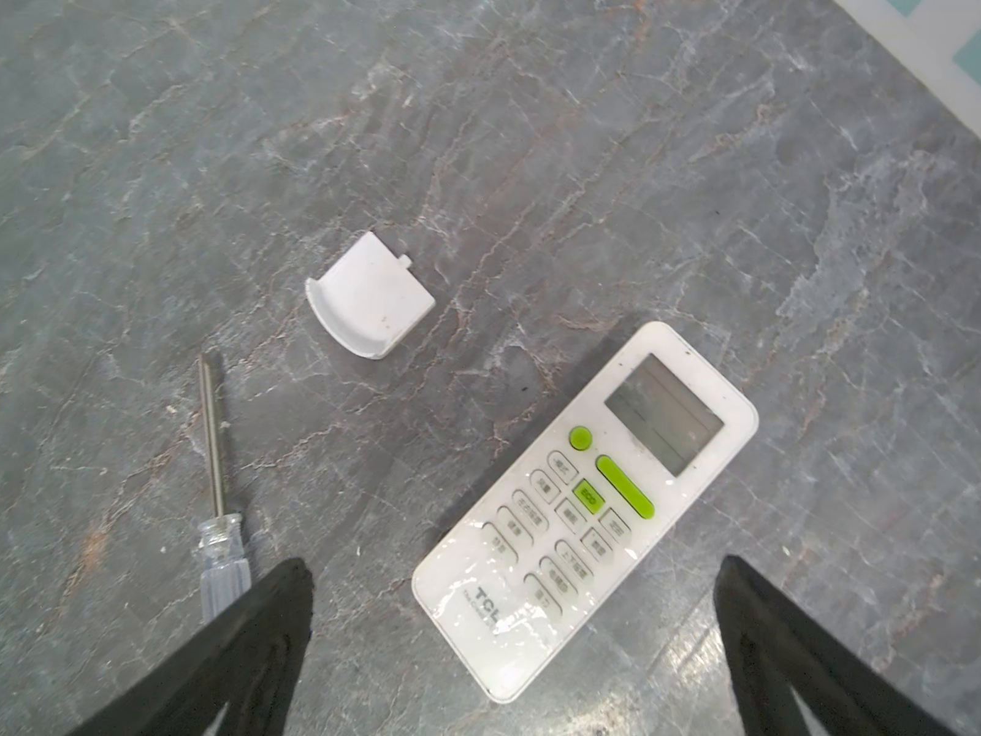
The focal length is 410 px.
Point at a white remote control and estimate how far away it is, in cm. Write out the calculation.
Pixel: (616, 468)
Opposite edges: (452, 647), (710, 365)
Apparent size = √((710 - 452)² + (647 - 365)²) = 382 px
Actual size ≈ 13.8 cm
Distance = focal length × actual size / apparent size = 410 × 13.8 / 382 = 14.8 cm
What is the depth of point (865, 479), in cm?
15.9
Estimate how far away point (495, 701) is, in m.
0.15
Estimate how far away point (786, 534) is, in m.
0.16
